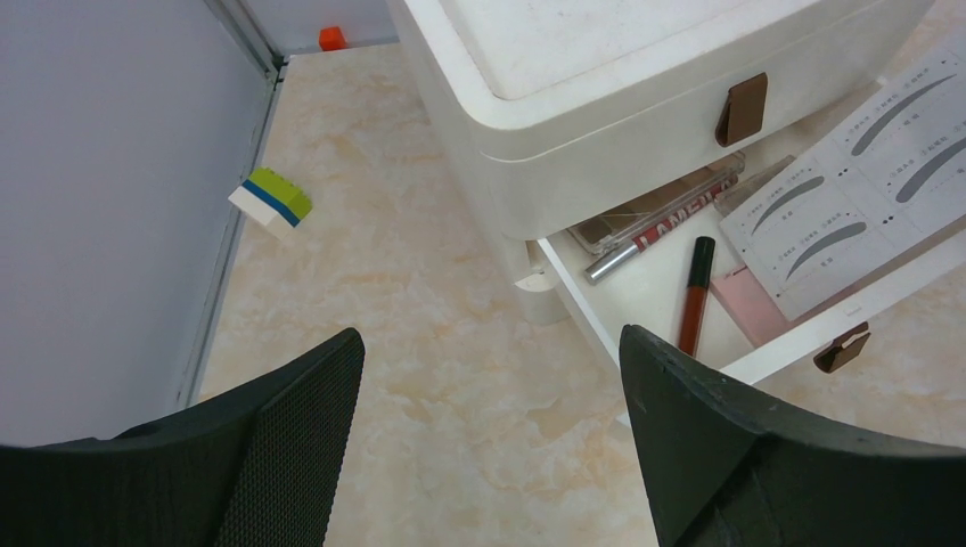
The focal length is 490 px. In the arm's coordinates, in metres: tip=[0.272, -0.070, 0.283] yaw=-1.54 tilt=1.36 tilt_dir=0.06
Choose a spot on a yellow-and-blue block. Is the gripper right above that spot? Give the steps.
Yellow-and-blue block: at (270, 198)
Going straight down, the gripper lands at: (539, 456)
Gap right in the picture ≈ -0.259 m
Gap up in the picture ≈ 0.245 m
Picture right, in the arm's axes = (cos(yaw), sin(yaw)) = (cos(-1.54), sin(-1.54)) = (0.031, -1.000)
Picture up, in the arm's axes = (-sin(yaw), cos(yaw)) = (1.000, 0.031)
Move = gap right × picture right + gap up × picture up = -0.259 × (0.031, -1.000) + 0.245 × (1.000, 0.031) = (0.237, 0.267) m
New position = tip + move = (0.272, -0.070) + (0.237, 0.267) = (0.509, 0.197) m
Distance to move = √(0.237² + 0.267²) = 0.357 m
Lined up (within 0.02 m)? 0.357 ≥ 0.02, so no
